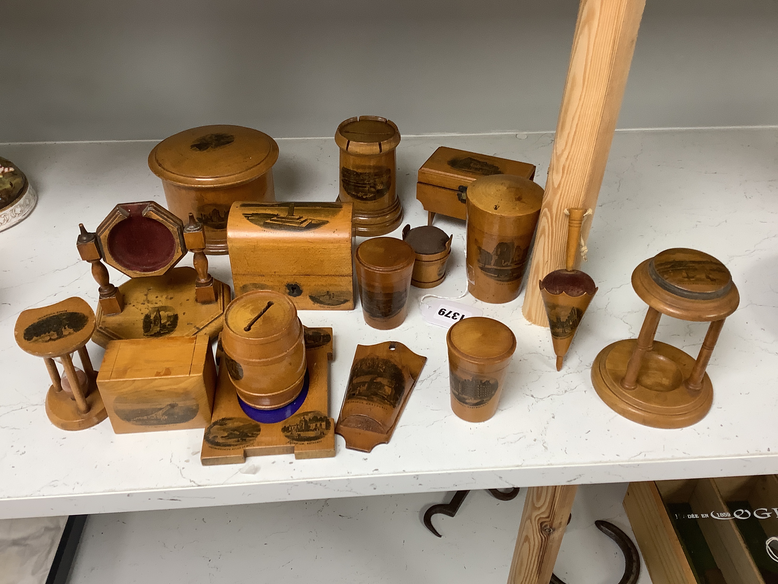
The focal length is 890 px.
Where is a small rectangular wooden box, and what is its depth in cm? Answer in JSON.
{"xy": [294, 251], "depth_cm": 63.1}
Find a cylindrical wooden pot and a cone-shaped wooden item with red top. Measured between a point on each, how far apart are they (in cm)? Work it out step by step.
Cylindrical wooden pot: pixel (214, 175), depth ≈ 66.7 cm
Cone-shaped wooden item with red top: pixel (566, 292), depth ≈ 58.2 cm
Offset in the image plane ≈ 26.3 cm
Depth offset = 66.7 - 58.2 = 8.5 cm
Straight-line distance = √(offset in the image plane² + depth offset²) = √(26.3² + 8.5²) = 27.6 cm
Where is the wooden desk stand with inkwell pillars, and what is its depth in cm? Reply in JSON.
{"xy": [663, 364], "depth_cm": 60.8}
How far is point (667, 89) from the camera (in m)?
0.89
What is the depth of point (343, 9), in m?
0.81
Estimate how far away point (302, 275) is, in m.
0.65
